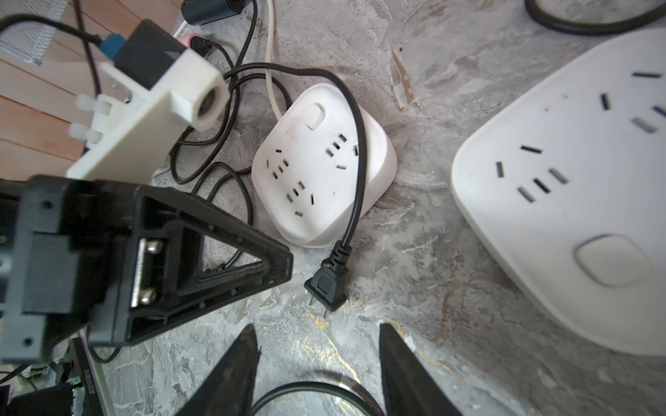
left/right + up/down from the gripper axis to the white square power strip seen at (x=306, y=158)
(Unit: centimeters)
1.1 centimeters left; 4.1 centimeters up

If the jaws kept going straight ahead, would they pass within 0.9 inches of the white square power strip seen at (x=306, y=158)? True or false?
false

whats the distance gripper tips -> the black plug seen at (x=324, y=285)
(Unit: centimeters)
~6.0 centimeters

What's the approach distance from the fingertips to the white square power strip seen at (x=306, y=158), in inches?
~4.1 inches

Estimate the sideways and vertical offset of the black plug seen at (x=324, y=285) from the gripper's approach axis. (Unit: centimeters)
0.2 centimeters right; 2.6 centimeters down

